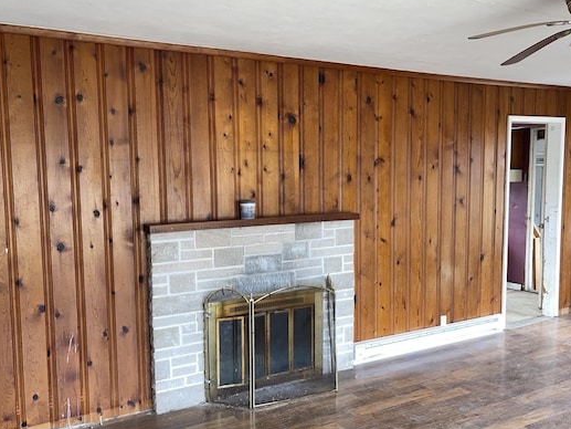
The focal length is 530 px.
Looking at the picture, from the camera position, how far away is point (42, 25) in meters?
2.96

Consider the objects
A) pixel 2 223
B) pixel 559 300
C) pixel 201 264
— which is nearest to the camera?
pixel 2 223

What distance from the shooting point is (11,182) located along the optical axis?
304cm

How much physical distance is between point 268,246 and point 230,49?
4.54ft

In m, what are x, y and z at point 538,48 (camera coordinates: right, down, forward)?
(1.16, -0.76, 2.46)

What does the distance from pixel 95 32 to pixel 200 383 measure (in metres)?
2.34

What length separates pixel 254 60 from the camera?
12.4ft

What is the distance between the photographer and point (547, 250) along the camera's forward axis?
19.2ft

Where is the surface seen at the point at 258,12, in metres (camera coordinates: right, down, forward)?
(-0.14, -1.05, 2.76)

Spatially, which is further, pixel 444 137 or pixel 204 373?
pixel 444 137

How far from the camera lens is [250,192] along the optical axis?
3836 mm

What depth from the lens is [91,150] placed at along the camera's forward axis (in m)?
3.26

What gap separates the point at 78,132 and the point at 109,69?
439 millimetres

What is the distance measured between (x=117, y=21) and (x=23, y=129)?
839 millimetres

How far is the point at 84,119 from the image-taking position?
322cm

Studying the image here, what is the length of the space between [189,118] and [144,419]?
6.57 feet

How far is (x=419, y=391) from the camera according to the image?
3.83m

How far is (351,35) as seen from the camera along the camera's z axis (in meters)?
3.26

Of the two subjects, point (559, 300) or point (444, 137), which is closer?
point (444, 137)

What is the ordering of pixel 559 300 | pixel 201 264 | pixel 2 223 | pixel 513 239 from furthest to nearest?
pixel 513 239 > pixel 559 300 > pixel 201 264 > pixel 2 223

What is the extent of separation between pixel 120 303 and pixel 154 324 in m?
0.25

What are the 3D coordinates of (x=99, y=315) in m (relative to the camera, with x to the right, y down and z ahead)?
(-1.18, 0.64, 3.34)
